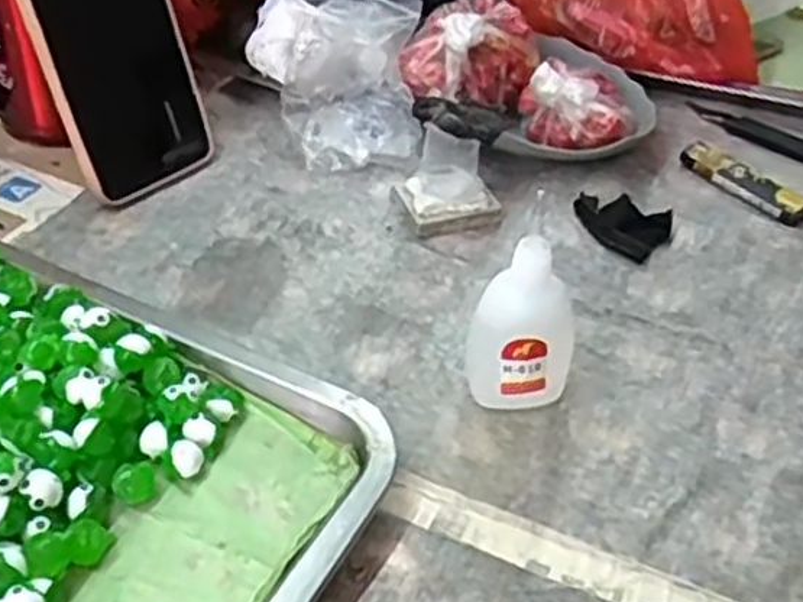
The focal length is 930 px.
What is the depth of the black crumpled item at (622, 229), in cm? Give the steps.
Edge pixels: (572, 203), (671, 239)
True size ≈ 5.8 cm
Size in pixels = √((671 − 572)² + (239 − 203)²) = 105 px
Distance from the camera = focal length × true size / size in pixels = 930 × 5.8 / 105 = 51.4 cm
